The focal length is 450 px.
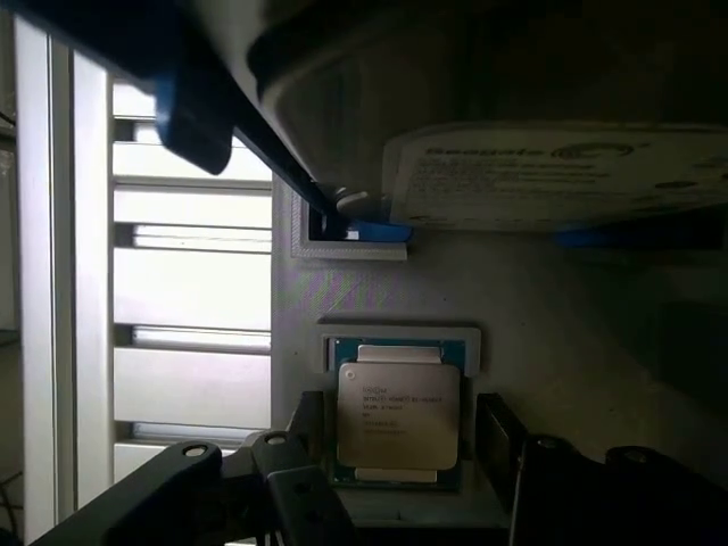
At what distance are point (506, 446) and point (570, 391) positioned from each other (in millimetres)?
66

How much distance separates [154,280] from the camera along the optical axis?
0.175 meters

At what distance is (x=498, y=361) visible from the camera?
16.5 centimetres

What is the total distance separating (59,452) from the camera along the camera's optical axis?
0.592ft

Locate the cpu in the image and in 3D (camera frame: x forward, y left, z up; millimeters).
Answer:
(397, 416), at (152, -12, -47)

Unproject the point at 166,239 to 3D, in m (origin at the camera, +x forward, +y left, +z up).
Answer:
(0.175, 0.077, 0.015)

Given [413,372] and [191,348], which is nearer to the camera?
[413,372]

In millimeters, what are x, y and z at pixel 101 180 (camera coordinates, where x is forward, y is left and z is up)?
(172, 101, 38)

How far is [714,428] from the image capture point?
163mm

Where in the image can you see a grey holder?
(472, 350)

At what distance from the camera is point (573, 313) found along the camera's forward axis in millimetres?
162

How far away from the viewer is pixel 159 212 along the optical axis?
0.568 feet

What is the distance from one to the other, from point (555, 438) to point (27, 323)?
192 mm

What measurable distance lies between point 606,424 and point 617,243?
2.75 inches

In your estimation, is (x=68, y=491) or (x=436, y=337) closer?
(x=436, y=337)

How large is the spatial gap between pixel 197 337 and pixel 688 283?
0.185m

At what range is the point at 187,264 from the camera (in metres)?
0.174

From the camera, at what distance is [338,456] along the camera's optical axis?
15.5cm
